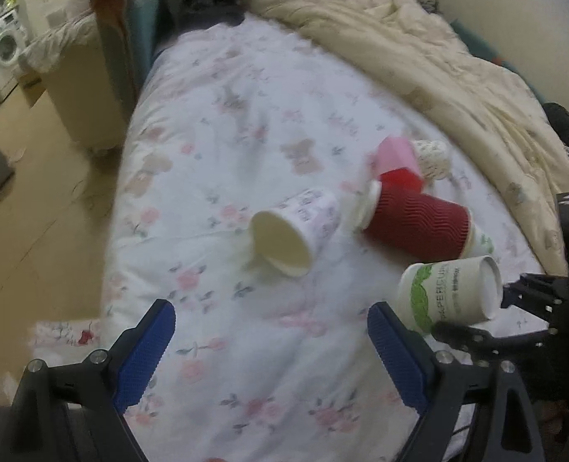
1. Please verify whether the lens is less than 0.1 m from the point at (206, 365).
no
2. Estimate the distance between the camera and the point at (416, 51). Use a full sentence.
The distance from the camera to the point at (416, 51) is 0.555 m.
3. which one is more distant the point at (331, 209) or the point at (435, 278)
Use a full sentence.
Given the point at (331, 209) and the point at (435, 278), the farther one from the lens is the point at (331, 209).
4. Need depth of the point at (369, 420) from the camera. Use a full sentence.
The z-distance from the camera to the point at (369, 420) is 0.190 m.
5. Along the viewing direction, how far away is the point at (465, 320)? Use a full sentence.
Judging by eye, the point at (465, 320) is 0.147 m from the camera.
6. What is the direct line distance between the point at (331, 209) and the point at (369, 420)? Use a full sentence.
The point at (369, 420) lies at a distance from the point at (331, 209) of about 0.214 m.
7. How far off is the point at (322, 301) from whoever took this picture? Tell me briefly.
The point at (322, 301) sits 0.246 m from the camera.
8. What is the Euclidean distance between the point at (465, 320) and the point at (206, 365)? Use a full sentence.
A straight line from the point at (465, 320) to the point at (206, 365) would be 0.209 m long.
